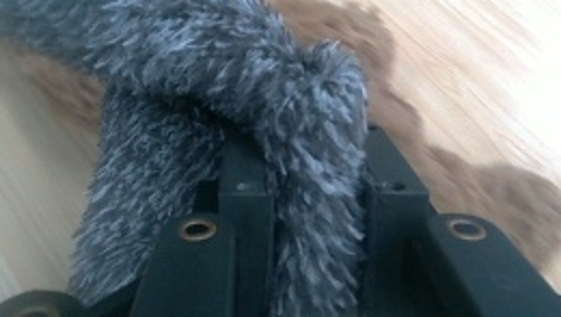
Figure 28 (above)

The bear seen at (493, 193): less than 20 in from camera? yes
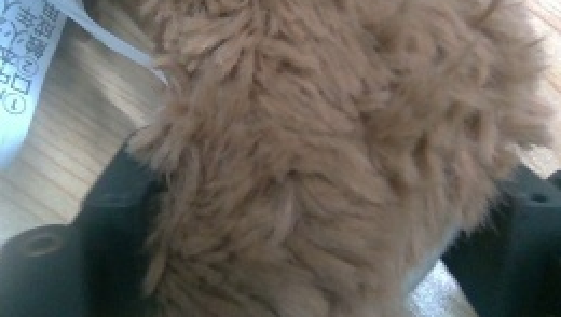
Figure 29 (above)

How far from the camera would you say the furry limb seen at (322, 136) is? The furry limb seen at (322, 136) lies at roughly 2.7 in from the camera.
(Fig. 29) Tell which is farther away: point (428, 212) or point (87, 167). Ranking point (428, 212) and point (87, 167) by depth, the farther comes out as point (87, 167).
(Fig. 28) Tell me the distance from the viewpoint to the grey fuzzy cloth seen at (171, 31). The distance from the camera to the grey fuzzy cloth seen at (171, 31) is 3.6 in.
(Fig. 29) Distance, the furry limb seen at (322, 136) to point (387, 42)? Measured point to point, the furry limb seen at (322, 136) and point (387, 42) are 0.7 in apart.
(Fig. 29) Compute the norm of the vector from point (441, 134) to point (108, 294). The 3D distance between point (441, 134) and point (108, 294) comes to 2.2 in.
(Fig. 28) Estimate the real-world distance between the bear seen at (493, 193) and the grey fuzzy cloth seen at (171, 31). The real-world distance between the bear seen at (493, 193) and the grey fuzzy cloth seen at (171, 31) is approximately 10.8 in.
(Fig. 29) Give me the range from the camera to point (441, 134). Point (441, 134) is at a depth of 2.7 in.
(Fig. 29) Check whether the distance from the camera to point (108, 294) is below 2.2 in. no
